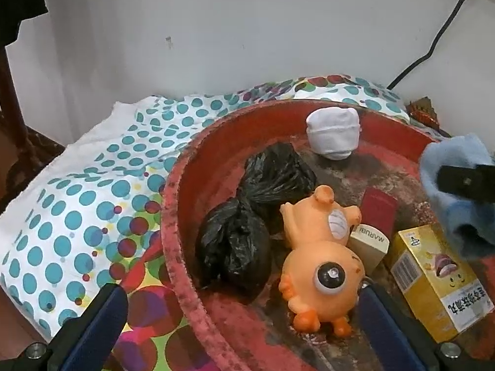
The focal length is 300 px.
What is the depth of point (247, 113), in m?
0.270
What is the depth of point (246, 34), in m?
0.491
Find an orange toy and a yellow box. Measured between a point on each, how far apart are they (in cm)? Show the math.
Orange toy: at (322, 275), depth: about 14.2 cm
Yellow box: at (445, 295), depth: about 15.6 cm
Gap across the image: about 9.3 cm
Depth gap = 15.6 - 14.2 = 1.4 cm
Straight-line distance = sqrt(gap across the image^2 + depth gap^2) = sqrt(9.3^2 + 1.4^2) = 9.4 cm
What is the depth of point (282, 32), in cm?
45.9
